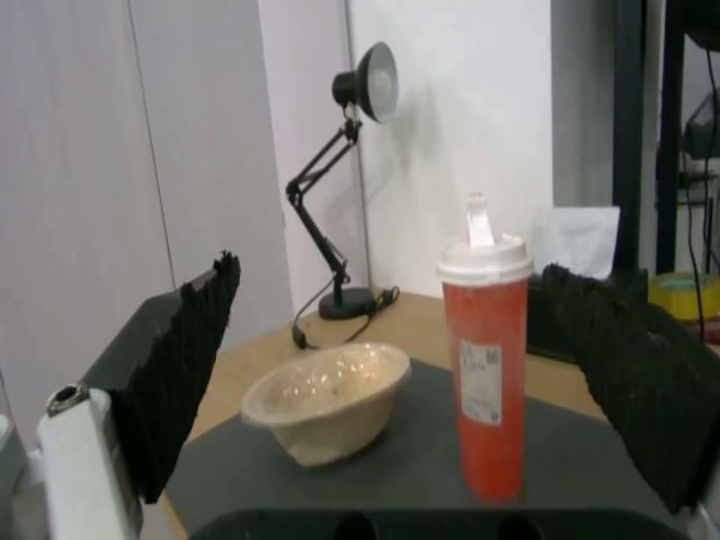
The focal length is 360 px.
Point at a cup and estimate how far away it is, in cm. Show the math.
Position in the image: (486, 268)
Opposite edges: (450, 346), (525, 349)
Apparent span = sqrt((525 - 450)**2 + (349 - 346)**2) = 75 px
Physical span ~ 6.7 cm
Distance from the camera = focal length * physical span / apparent span = 360 * 6.7 / 75 = 32.2 cm
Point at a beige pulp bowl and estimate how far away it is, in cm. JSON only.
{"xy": [321, 383], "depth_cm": 50.8}
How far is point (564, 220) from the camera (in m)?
0.609
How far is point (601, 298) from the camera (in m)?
0.097
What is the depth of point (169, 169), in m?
1.073
